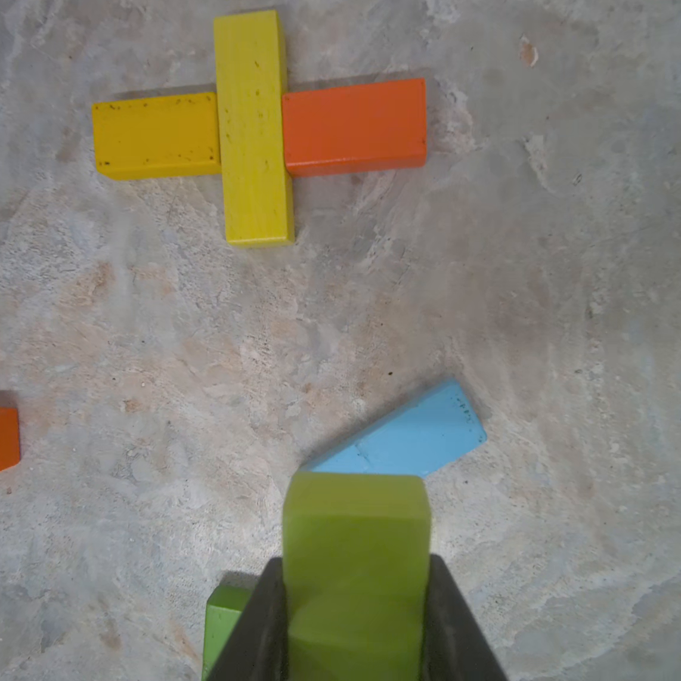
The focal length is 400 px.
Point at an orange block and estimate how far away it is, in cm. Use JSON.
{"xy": [353, 126], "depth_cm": 17.1}
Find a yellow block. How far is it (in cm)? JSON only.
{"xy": [157, 136], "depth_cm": 18.3}
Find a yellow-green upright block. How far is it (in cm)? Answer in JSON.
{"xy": [254, 129], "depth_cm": 17.7}
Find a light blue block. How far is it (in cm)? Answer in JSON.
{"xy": [408, 437], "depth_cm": 17.9}
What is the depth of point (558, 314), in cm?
18.1
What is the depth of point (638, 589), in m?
0.18
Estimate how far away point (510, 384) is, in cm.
18.6
